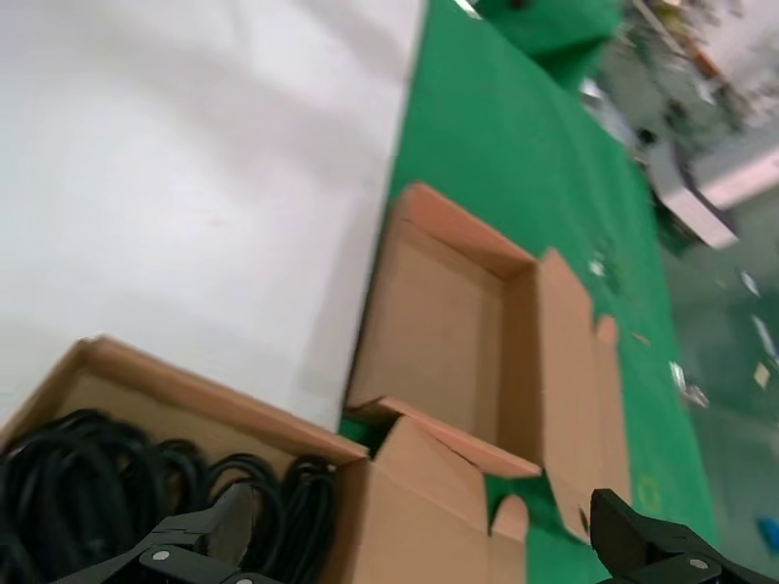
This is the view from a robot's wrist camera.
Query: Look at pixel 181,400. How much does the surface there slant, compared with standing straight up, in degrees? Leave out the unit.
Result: 0
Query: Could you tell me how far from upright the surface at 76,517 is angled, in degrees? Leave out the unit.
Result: 61
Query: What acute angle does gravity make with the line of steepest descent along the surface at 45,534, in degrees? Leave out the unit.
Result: 28
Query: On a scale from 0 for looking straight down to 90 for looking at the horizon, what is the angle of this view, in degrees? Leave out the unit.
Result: 45
